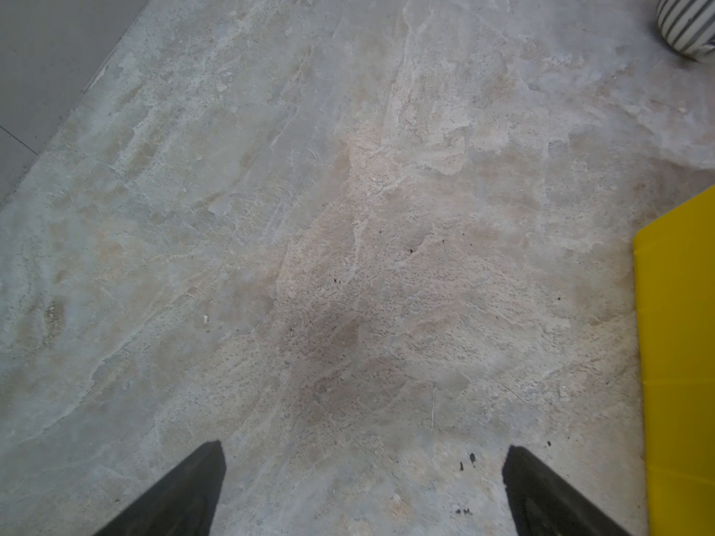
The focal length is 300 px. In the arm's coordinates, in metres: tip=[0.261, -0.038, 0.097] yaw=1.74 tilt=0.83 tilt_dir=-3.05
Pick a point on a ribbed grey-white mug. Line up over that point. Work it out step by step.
Ribbed grey-white mug: at (711, 30)
Spot straight below the gripper: (360, 421)
Error right in the image ~ 0.294 m
Error up in the image ~ 0.283 m
Image right, in the arm's axes = (cos(yaw), sin(yaw)) = (cos(1.74), sin(1.74)) = (-0.168, 0.986)
Image up, in the arm's axes = (-sin(yaw), cos(yaw)) = (-0.986, -0.168)
Move = error right * image right + error up * image up = 0.294 * (-0.168, 0.986) + 0.283 * (-0.986, -0.168) = (-0.328, 0.242) m
New position = tip + move = (0.261, -0.038) + (-0.328, 0.242) = (-0.067, 0.204) m
Distance to move = sqrt((-0.328)**2 + 0.242**2) = 0.408 m
Lined up before moving (within 0.02 m)? 0.408 >= 0.02, so no
